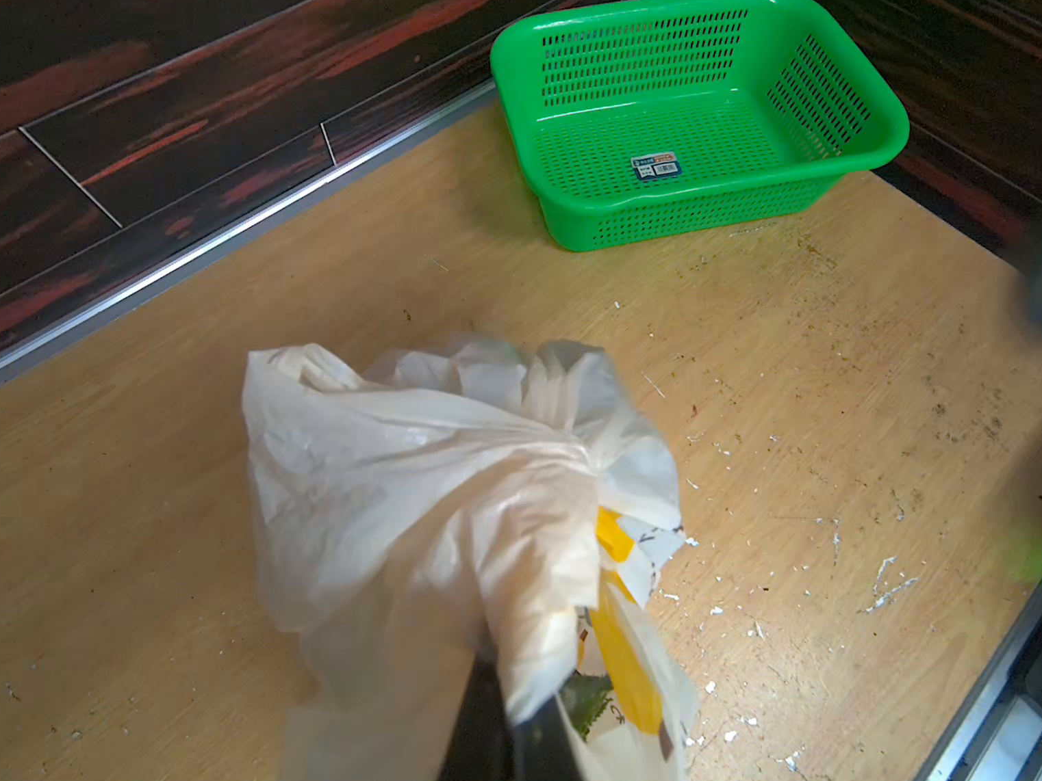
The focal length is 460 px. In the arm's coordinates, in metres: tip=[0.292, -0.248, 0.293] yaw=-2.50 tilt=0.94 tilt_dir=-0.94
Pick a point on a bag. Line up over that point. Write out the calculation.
Bag: at (439, 472)
Where the gripper would land: (493, 637)
Offset right in the image ≈ -0.014 m
Offset up in the image ≈ 0.034 m
Image right, in the arm's axes = (cos(yaw), sin(yaw)) = (cos(-2.50), sin(-2.50)) = (-0.801, -0.598)
Image up, in the arm's axes = (-sin(yaw), cos(yaw)) = (0.598, -0.801)
Move = offset right * image right + offset up * image up = -0.014 * (-0.801, -0.598) + 0.034 * (0.598, -0.801) = (0.032, -0.019) m
New position = tip + move = (0.292, -0.248) + (0.032, -0.019) = (0.324, -0.267) m
Distance to move = sqrt(0.032^2 + (-0.019)^2) = 0.037 m
Lined up before moving (within 0.02 m)? 0.037 >= 0.02, so no
